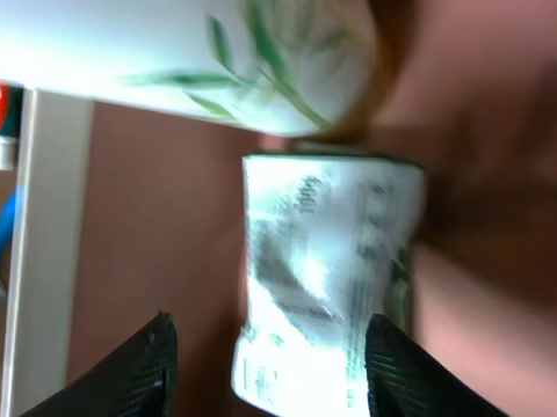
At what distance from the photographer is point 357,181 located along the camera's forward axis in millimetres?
106

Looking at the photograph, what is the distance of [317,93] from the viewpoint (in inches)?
3.72

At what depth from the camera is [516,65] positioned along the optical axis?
0.111 metres

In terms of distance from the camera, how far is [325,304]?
111 millimetres

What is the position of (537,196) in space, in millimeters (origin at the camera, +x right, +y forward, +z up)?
(75, 109, 4)

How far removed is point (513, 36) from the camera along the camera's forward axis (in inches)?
4.36

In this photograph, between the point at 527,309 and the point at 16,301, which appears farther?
the point at 527,309

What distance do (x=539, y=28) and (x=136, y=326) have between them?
5.79 inches

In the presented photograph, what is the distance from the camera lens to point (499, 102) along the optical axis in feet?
0.371

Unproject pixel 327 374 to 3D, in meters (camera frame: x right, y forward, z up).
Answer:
(0.015, 0.112, -0.049)

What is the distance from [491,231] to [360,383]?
0.199ft

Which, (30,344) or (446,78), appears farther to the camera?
(446,78)

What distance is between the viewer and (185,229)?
12.6 centimetres

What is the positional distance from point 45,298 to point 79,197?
0.025m

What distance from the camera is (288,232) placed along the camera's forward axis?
11.4 centimetres

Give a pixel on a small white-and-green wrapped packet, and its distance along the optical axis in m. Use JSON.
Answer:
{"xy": [327, 266], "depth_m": 0.110}

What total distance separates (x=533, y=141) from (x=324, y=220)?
6.5cm

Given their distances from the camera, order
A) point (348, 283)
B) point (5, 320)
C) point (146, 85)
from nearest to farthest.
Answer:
point (146, 85) → point (348, 283) → point (5, 320)
